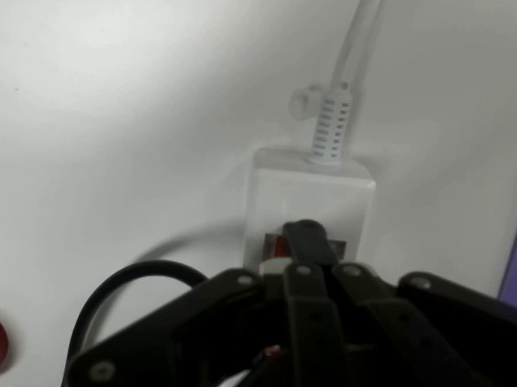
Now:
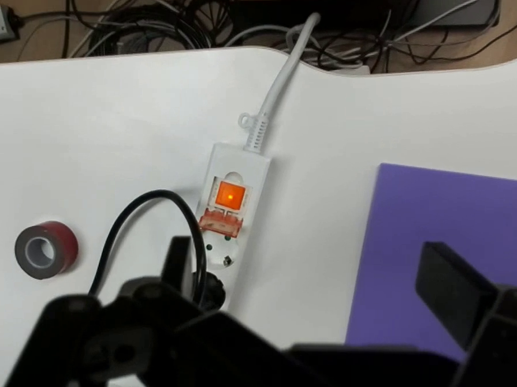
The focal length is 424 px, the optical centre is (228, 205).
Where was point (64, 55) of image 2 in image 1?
out of view
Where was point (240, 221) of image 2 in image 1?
hidden
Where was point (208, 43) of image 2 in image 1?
out of view
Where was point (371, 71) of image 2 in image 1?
out of view
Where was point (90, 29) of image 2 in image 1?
out of view
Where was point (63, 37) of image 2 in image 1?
out of view
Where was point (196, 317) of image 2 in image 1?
on the gripper
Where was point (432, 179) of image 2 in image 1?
out of view
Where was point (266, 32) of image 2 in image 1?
out of view
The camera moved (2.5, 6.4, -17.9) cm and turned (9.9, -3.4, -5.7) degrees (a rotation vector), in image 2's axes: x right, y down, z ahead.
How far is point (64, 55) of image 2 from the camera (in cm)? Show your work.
Same point in image 1: out of view, so can't triangulate
Depth by eye ≈ 111.0 cm
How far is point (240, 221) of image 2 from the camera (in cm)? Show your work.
Same point in image 1: hidden, so can't triangulate
Depth by eye ≈ 35.2 cm
